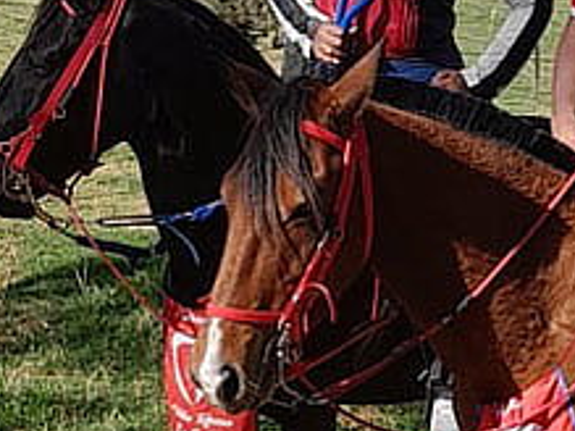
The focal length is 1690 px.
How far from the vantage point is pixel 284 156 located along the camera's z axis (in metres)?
3.24

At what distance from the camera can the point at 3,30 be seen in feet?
78.8

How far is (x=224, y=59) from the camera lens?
462cm

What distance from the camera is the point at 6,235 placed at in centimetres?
1066

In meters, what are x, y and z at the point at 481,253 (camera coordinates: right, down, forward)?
(0.42, 0.08, 3.67)

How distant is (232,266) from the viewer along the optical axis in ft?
10.7

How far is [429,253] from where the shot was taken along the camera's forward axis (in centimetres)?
364

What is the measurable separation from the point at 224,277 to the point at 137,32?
1.50 metres

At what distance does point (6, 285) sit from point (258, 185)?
21.2ft

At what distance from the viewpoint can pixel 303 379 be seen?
14.7ft

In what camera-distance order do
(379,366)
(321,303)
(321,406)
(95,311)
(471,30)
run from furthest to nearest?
(471,30) > (95,311) > (321,406) > (379,366) > (321,303)

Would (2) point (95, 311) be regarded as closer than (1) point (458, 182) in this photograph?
No

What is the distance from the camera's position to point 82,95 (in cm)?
464

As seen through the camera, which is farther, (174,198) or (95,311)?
(95,311)

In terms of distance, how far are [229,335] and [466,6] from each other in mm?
27210

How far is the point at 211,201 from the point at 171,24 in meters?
0.49

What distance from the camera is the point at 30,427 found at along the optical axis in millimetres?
7054

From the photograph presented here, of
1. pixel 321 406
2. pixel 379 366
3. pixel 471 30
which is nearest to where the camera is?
pixel 379 366

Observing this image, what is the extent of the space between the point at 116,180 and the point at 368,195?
9.90m

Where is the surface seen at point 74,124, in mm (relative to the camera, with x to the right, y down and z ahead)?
(-578, -248, 4667)

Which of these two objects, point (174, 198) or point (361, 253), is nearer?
point (361, 253)

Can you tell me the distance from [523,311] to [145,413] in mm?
3828

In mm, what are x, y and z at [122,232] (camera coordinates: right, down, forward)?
(-1110, 112, 11538)
